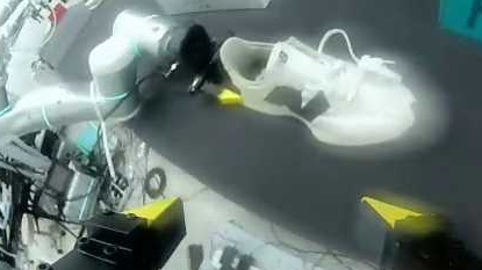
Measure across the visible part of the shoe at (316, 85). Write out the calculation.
Real span ≈ 12.8 cm
Edge pixels: (315, 49), (320, 141)
Apparent span = √((320 - 315)² + (141 - 49)²) = 92 px
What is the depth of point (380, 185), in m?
0.299
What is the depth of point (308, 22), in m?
0.461
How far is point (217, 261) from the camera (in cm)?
91.5
